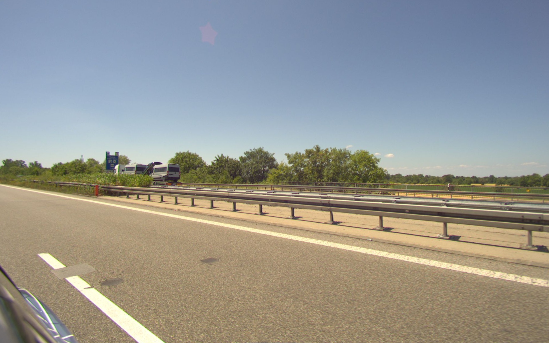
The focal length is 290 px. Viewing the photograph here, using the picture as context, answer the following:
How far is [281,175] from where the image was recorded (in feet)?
133

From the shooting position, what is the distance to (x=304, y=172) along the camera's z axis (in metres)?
43.0

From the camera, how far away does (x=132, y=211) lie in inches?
441

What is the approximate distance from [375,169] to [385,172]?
4.24ft

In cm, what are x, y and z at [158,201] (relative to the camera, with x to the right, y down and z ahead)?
(-572, 154, 1456)

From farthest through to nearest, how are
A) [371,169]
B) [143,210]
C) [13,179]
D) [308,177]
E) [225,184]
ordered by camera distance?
[13,179] → [225,184] → [308,177] → [371,169] → [143,210]

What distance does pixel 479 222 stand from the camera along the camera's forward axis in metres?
5.25

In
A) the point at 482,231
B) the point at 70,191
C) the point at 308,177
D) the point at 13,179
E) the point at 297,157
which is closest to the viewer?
the point at 482,231

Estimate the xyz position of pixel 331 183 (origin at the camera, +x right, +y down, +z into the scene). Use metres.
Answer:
(7.08, 1.51, 32.82)

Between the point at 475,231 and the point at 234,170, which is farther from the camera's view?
the point at 234,170

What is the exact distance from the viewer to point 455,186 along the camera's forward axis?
22891mm

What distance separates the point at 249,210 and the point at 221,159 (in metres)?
42.8

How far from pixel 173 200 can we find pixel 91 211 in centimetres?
406

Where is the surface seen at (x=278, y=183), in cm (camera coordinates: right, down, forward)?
(113, 182, 4100)

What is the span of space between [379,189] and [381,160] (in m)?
3.49

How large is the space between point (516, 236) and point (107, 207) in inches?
568

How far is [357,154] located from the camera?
34.7 m

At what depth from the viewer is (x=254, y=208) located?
10816 millimetres

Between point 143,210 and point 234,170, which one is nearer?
point 143,210

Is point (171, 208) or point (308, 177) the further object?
point (308, 177)

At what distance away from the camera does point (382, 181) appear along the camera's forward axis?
108ft

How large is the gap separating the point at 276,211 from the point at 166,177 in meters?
32.6

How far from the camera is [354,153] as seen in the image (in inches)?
1366
